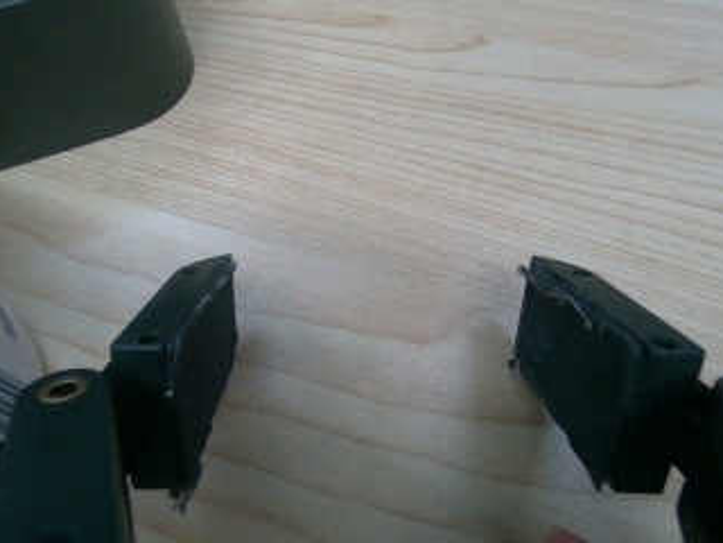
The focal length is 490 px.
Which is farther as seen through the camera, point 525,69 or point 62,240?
point 525,69

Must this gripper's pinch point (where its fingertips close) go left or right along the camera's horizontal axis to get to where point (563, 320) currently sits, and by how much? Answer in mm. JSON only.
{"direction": "right", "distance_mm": 31}

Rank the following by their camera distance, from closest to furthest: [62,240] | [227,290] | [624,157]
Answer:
[227,290] < [62,240] < [624,157]

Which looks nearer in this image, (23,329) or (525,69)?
(23,329)

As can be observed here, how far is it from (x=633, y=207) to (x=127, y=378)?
0.125 metres

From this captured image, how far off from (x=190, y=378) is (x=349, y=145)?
0.286 ft

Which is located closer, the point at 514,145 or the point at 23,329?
the point at 23,329

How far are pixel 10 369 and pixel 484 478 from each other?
91 mm

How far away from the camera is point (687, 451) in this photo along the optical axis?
65 millimetres

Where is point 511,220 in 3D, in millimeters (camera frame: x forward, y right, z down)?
(126, 37, -13)

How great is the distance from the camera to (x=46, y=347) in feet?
0.338

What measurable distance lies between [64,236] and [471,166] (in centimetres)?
10.6

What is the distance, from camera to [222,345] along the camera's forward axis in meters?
0.083

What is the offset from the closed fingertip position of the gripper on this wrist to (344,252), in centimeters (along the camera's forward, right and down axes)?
(0.6, -0.6, -1.1)

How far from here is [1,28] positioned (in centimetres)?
10.0

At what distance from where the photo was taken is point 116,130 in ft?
0.434

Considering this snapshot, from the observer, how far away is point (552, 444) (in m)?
0.100

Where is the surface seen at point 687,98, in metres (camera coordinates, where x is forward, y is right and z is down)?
(0.151, 0.096, -0.051)

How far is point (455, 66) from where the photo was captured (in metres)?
0.154

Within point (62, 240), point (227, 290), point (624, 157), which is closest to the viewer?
point (227, 290)

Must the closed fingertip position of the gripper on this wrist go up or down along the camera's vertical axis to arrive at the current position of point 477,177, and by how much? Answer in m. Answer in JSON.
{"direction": "up", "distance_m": 0.031}

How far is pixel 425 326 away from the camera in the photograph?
0.111 m

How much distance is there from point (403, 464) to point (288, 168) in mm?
79

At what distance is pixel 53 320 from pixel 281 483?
0.063m

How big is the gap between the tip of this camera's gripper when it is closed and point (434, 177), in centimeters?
4.1

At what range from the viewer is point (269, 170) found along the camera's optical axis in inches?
5.13

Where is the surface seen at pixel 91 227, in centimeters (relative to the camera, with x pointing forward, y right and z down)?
(11.9, -6.8, -1.1)
